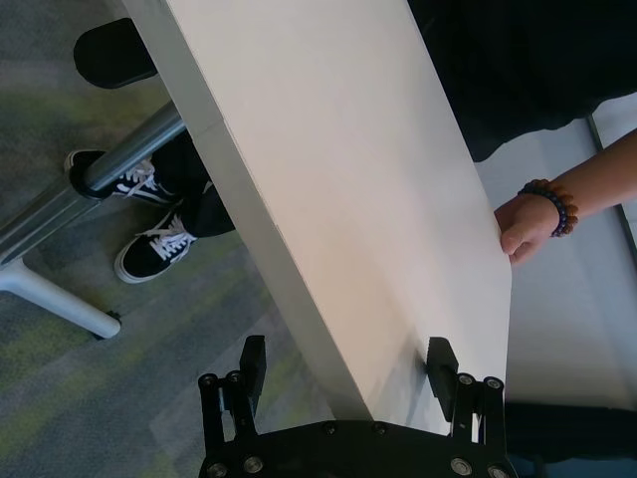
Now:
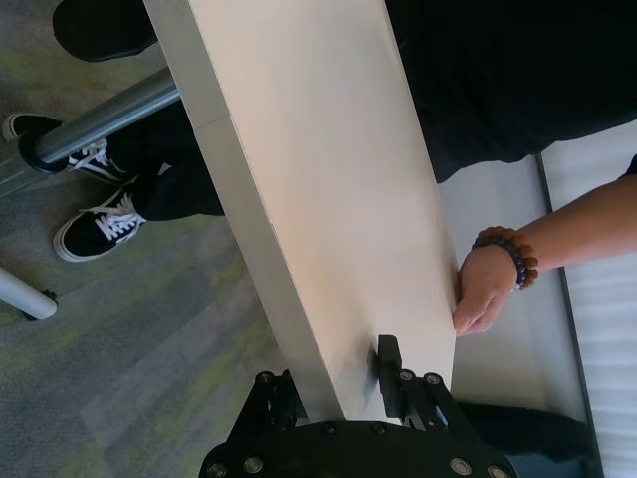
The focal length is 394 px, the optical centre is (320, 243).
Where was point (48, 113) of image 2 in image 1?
[101, 147]
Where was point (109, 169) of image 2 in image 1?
[159, 193]
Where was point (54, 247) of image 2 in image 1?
[115, 270]
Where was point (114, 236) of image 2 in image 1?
[168, 256]
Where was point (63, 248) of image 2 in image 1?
[123, 271]
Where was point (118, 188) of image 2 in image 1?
[169, 210]
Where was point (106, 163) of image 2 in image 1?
[155, 188]
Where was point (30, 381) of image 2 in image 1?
[103, 397]
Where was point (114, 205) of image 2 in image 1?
[166, 227]
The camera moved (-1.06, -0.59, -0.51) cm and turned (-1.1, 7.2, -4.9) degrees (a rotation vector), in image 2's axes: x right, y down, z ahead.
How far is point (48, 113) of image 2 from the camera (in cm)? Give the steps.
In image 1: (101, 147)
Lens distortion: small
Without the rotation = (101, 147) rotated by (1.1, -7.2, 4.9) degrees = (40, 108)
Shift in x = 40 - 48 = -8 px, too small to triangulate
Depth by eye ≈ 81.6 cm
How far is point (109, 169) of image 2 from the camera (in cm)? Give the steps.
In image 1: (159, 193)
Lens distortion: small
Without the rotation = (159, 193) rotated by (1.1, -7.2, 4.9) degrees = (103, 165)
Shift in x = 103 - 109 = -6 px, too small to triangulate
Depth by eye ≈ 86.8 cm
